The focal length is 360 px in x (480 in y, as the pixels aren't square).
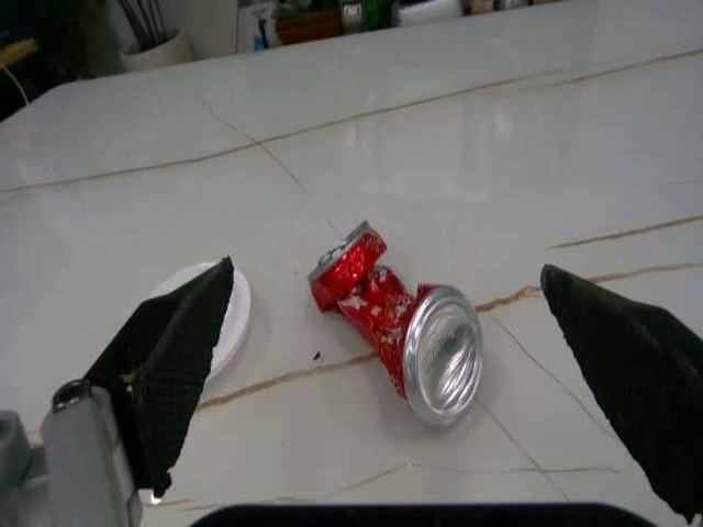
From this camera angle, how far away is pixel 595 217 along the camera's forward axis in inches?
10.71

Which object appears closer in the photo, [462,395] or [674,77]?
[462,395]

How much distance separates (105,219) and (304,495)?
0.37 meters

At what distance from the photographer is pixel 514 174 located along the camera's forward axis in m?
0.32

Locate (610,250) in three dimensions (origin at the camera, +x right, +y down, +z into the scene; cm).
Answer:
(18.9, -0.7, 25.2)

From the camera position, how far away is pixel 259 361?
0.25 meters

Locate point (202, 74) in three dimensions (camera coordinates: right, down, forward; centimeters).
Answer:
(-27.7, -27.2, 67.6)

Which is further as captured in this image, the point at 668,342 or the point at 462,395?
the point at 462,395

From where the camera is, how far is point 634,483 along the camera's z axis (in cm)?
16.7

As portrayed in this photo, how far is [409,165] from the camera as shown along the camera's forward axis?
1.186ft

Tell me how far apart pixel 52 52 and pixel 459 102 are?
2638 mm

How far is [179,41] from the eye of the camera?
7.007 feet

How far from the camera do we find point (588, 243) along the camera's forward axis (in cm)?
25.9

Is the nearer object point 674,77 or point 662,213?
point 662,213

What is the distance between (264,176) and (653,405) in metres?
0.38

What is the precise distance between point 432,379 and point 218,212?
0.27 meters

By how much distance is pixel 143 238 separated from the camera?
1.222ft

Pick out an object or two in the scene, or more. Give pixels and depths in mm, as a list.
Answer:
- crumpled red metal can (395, 318): 218 mm
